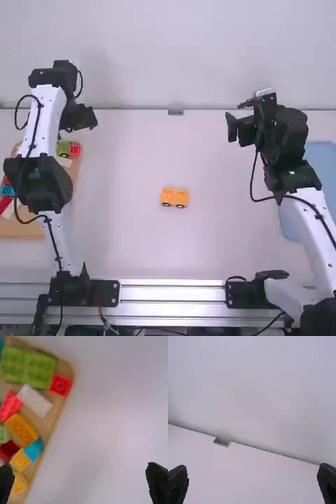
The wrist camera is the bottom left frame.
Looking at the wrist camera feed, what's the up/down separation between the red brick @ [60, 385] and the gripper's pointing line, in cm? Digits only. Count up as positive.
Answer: 2
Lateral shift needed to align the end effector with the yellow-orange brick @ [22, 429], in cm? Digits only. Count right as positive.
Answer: -11
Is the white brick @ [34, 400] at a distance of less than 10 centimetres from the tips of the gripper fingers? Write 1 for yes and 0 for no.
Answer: 0
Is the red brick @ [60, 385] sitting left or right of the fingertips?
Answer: left
